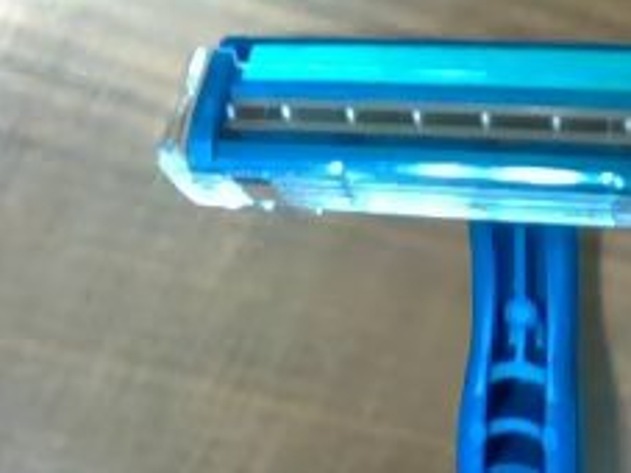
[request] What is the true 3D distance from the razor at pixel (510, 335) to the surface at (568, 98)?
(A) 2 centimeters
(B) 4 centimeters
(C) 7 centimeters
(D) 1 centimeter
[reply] (A) 2 centimeters
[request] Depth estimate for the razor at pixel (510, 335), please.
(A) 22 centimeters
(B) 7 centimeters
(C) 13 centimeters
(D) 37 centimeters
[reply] (B) 7 centimeters
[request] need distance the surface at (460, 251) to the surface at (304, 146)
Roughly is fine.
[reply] 2 centimeters.
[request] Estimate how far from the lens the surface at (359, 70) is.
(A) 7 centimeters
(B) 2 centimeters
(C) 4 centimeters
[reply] (A) 7 centimeters
